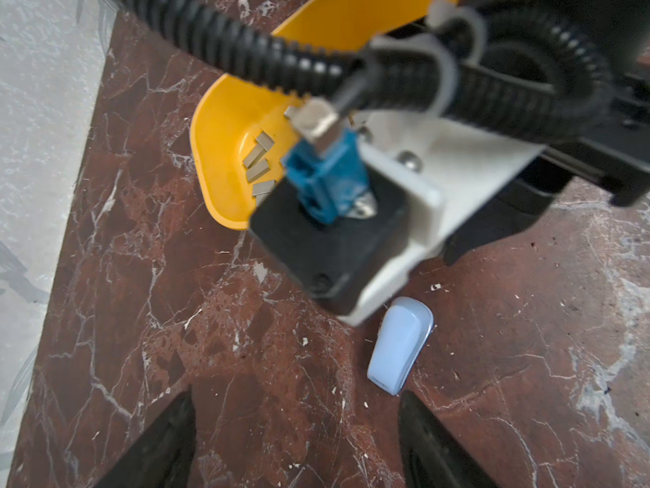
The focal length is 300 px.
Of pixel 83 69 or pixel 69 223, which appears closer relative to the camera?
pixel 69 223

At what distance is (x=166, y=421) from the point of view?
0.250 ft

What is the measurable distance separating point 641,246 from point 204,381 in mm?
341

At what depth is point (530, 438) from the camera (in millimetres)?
195

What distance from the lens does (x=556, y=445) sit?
19.0cm

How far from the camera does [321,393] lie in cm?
24.2

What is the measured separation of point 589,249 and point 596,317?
4.0cm

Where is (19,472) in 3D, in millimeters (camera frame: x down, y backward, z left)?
(265, -342, 381)

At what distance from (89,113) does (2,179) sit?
0.602ft

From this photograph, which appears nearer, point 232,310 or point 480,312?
point 480,312

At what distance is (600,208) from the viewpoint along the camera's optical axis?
21.2cm

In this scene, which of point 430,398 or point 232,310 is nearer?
point 430,398

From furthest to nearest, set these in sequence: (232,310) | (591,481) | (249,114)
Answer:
(249,114), (232,310), (591,481)

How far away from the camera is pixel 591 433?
0.187 m

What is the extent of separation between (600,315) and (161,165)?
458 millimetres

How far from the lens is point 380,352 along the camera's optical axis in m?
0.204

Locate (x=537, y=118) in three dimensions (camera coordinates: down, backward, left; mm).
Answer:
(-25, -67, -44)

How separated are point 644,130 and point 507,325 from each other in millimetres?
148

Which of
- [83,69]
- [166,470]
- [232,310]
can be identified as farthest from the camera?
[83,69]

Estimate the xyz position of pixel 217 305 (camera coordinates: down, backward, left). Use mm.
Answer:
(59, -300, 112)

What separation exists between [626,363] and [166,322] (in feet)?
1.215

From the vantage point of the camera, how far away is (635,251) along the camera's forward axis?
0.201 m

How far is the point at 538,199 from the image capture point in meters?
0.104
